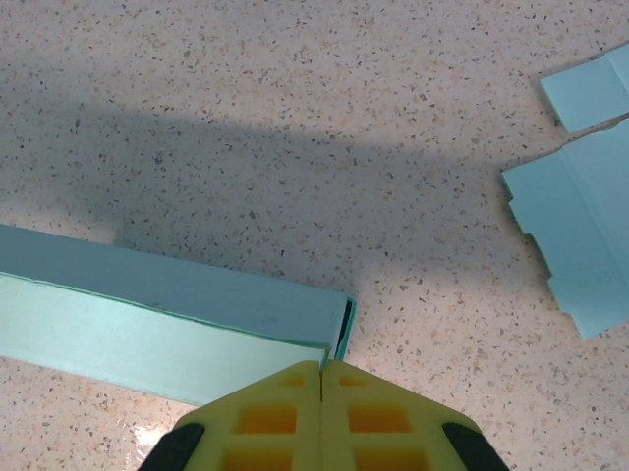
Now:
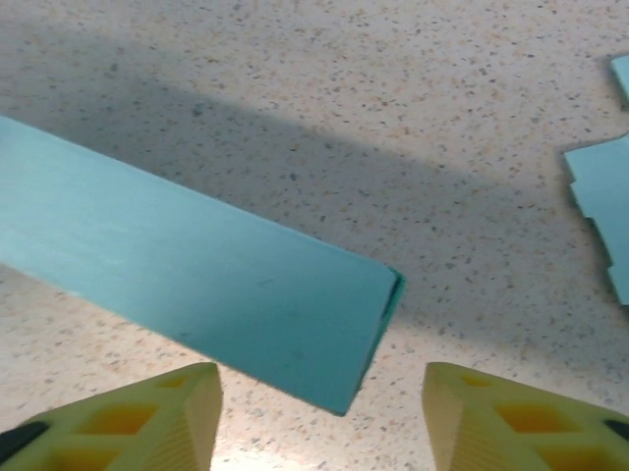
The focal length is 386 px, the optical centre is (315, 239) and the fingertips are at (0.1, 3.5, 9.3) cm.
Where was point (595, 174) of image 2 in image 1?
[532, 189]
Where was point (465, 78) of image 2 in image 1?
[406, 105]
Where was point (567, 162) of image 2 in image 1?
[505, 181]
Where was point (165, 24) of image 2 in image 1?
[121, 76]
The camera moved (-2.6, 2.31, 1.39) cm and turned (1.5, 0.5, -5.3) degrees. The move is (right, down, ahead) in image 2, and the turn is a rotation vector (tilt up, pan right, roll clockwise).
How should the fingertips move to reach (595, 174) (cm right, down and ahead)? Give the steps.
In image 1: (532, 189)
Lens distortion: small
Without the rotation = (532, 189) rotated by (-1.5, -0.5, 5.3) degrees = (530, 219)
Shift in x = 530 - 595 = -65 px
Pixels from centre = 530 - 315 = 215 px
Depth = (focal length * move right - pixels from centre * move ahead) / shift = (386 * (-2.6) - 215 * 1.39) / (-65) = (-1003.6 - 298.85) / (-65) = -1302.45 / (-65) = 20.0 cm
Right of the camera: about 14.7 cm
Down from the camera: about -3.4 cm
Offset = (right, down, depth) - fingertips = (14.7, -3.4, 20.0) - (0.1, 3.5, 9.3) = (14.6, -6.9, 10.7) cm
Between the fingers? no
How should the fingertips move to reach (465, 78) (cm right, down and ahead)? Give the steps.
In image 1: (406, 105)
Lens distortion: small
Without the rotation = (406, 105) rotated by (-1.5, -0.5, 5.3) degrees = (413, 125)
Shift in x = 413 - 465 = -52 px
Pixels from centre = 413 - 315 = 98 px
Depth = (focal length * move right - pixels from centre * move ahead) / shift = (386 * (-2.6) - 98 * 1.39) / (-52) = (-1003.6 - 136.22) / (-52) = -1139.82 / (-52) = 21.9 cm
Right of the camera: about 8.6 cm
Down from the camera: about -9.3 cm
Offset = (right, down, depth) - fingertips = (8.6, -9.3, 21.9) - (0.1, 3.5, 9.3) = (8.5, -12.8, 12.6) cm
Between the fingers? no
